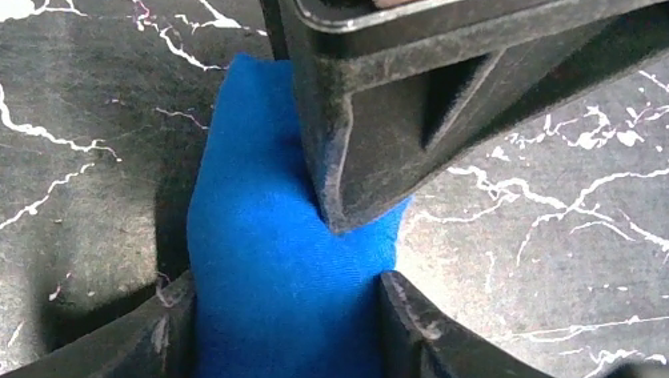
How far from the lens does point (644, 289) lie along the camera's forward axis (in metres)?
0.219

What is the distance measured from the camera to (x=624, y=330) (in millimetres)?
212

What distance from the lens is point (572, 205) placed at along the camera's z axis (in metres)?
0.210

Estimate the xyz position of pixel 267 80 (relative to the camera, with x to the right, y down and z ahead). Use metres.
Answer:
(-0.015, -0.024, 0.130)

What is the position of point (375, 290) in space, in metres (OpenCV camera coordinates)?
(0.009, 0.024, 0.134)

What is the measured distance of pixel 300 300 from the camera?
0.124 meters

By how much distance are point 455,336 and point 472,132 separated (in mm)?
41

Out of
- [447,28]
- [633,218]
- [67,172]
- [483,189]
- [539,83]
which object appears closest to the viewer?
[447,28]

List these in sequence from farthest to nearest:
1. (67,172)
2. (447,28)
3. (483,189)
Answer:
(483,189), (67,172), (447,28)

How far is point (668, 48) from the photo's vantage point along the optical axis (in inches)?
3.71

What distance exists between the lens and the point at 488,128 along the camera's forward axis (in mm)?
115

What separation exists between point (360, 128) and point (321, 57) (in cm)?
3.6

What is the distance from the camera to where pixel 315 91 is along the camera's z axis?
72mm

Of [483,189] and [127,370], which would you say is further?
[483,189]

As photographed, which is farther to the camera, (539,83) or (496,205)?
(496,205)

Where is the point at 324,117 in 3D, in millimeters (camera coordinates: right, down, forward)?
(-1, -9, 77)

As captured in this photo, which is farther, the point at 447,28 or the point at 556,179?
the point at 556,179

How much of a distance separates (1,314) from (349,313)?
0.082 metres

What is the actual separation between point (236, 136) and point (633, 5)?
0.082 m

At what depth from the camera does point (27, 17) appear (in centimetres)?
14.5

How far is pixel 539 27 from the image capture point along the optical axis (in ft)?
0.227

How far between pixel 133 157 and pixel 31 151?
0.024 m

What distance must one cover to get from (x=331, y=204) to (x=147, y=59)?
0.240 feet
